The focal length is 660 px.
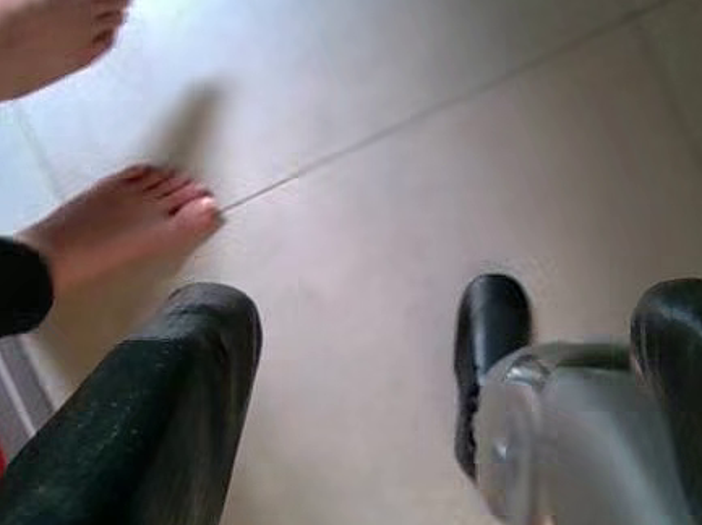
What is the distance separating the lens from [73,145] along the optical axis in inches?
26.17

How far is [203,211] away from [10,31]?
210 mm

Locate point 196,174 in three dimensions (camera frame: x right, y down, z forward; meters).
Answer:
(-0.146, -0.085, 0.650)

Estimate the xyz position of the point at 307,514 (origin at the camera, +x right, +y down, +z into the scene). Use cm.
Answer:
(-4.3, 24.8, 65.0)

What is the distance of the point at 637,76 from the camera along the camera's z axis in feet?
1.97

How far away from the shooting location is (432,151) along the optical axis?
62.3 cm

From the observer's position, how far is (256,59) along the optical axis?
2.091 ft

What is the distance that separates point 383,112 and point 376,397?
27.3 cm

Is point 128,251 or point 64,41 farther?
point 128,251

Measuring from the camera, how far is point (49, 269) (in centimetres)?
62.1

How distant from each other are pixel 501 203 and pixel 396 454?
0.865ft

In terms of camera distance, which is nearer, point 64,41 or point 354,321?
point 64,41

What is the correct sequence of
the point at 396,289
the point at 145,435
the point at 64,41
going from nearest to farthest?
the point at 145,435
the point at 64,41
the point at 396,289

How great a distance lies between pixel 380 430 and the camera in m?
0.64

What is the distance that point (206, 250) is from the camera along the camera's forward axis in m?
0.65

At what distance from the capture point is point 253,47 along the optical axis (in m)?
0.64

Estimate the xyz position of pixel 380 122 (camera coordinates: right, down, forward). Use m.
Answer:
(0.028, -0.133, 0.627)

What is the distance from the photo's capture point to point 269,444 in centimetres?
65.1

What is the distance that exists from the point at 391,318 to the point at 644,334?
53.8 centimetres

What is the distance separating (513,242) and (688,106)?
208 millimetres

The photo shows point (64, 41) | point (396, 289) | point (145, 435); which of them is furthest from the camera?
point (396, 289)

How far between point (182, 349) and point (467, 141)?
57.1 cm
